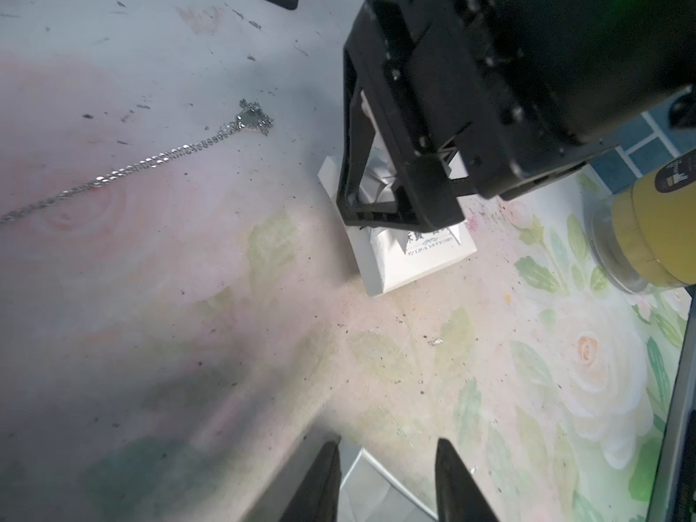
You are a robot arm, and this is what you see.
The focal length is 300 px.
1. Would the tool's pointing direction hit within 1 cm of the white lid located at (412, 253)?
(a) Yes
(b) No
b
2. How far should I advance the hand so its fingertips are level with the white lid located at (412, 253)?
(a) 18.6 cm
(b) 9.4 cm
b
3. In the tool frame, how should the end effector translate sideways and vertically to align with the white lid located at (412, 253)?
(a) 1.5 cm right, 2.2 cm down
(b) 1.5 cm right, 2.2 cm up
b
